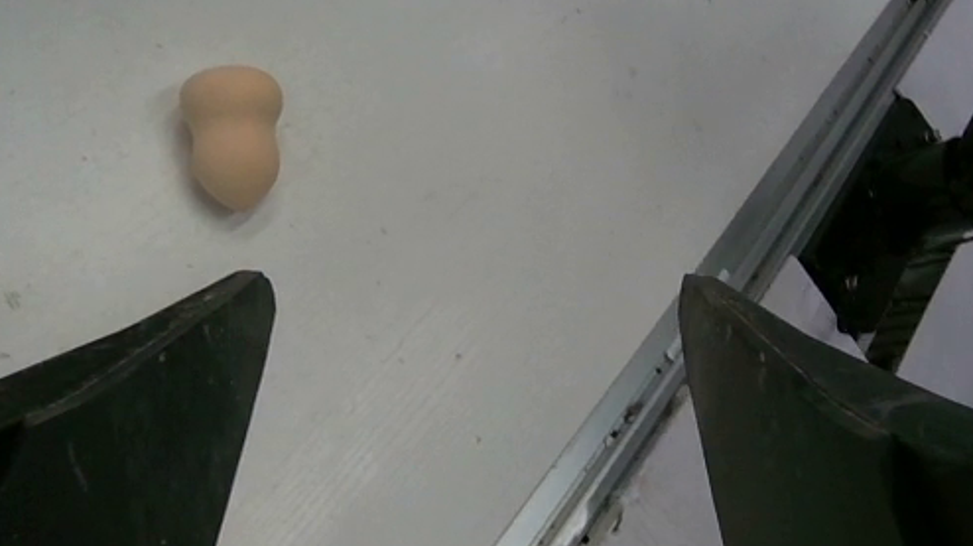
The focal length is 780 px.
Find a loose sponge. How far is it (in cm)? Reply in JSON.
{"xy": [231, 135], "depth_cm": 29.3}
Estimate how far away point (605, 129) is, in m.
0.433
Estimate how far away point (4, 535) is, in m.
0.073
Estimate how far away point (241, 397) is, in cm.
13.5
